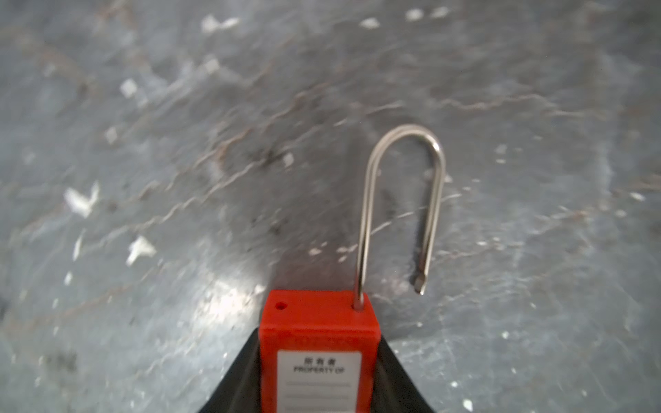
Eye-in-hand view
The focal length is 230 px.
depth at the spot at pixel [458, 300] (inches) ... 3.7
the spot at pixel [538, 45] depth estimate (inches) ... 2.9
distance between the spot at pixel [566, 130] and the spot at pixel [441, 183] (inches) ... 1.7
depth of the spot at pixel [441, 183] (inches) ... 3.3
